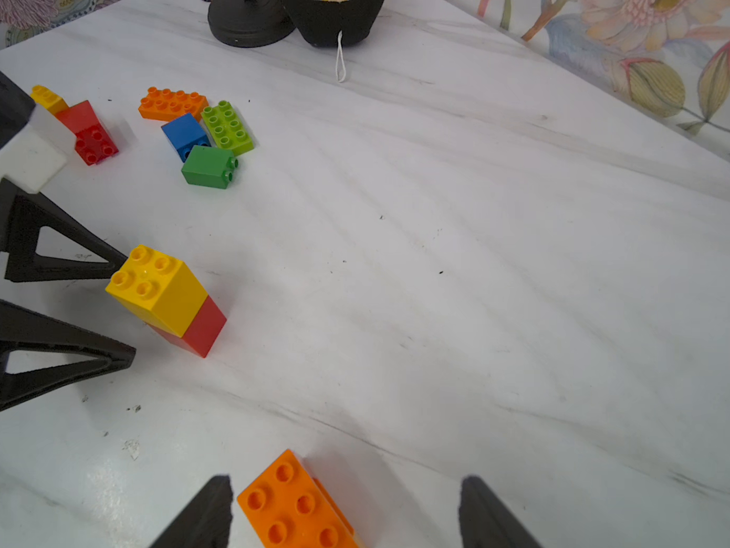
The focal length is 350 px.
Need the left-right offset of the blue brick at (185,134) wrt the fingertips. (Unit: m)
Left: 0.153 metres.
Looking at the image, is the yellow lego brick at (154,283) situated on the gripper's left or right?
Left.
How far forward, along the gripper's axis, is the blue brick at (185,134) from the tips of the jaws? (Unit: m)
~0.301 metres.
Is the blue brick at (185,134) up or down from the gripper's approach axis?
Up.
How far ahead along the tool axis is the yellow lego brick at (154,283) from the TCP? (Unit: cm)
~11.6 centimetres.
